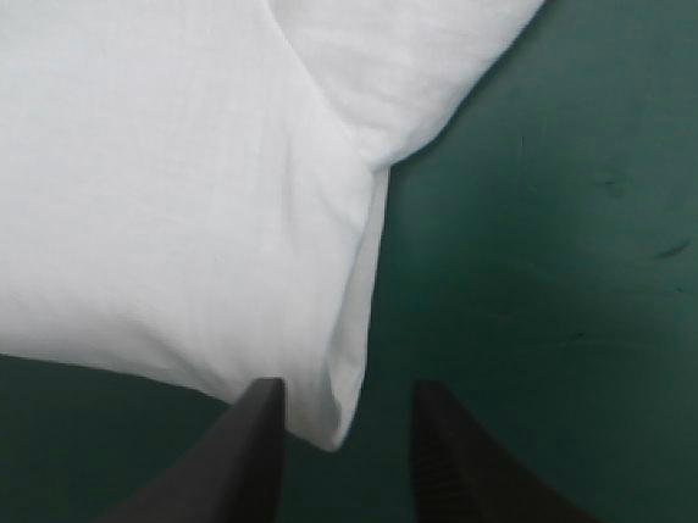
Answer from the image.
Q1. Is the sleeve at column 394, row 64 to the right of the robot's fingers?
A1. yep

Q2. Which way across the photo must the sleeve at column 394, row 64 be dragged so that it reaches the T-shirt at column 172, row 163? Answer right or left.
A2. left

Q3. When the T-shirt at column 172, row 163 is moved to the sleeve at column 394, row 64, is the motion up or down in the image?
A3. up

